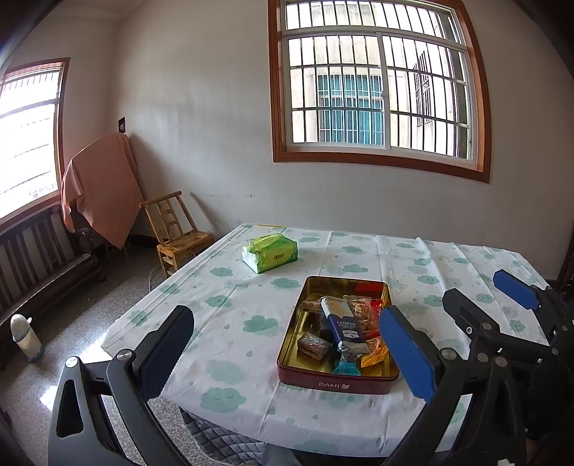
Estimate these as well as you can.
[request] x, y, z in mm of the green tissue pack relative to the camera (x right, y down, z forward)?
[reply] -58, 26, 584
